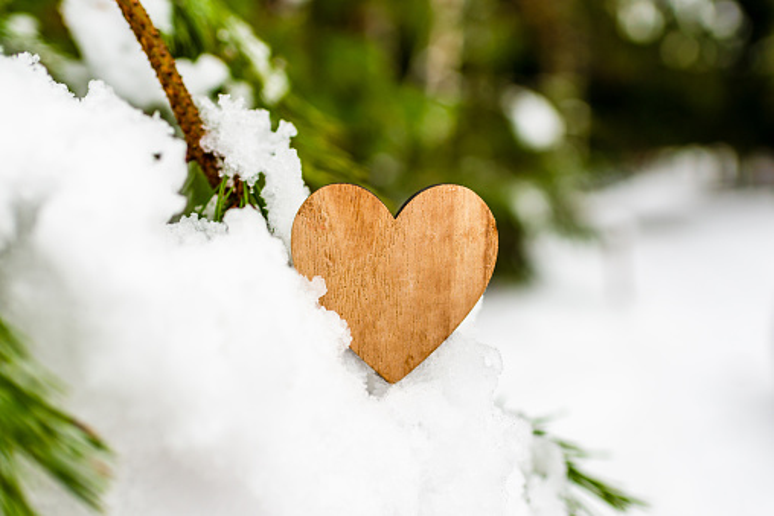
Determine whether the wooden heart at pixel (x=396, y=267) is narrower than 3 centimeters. No
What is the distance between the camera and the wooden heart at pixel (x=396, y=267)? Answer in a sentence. The wooden heart at pixel (x=396, y=267) sits 22.1 centimeters from the camera.
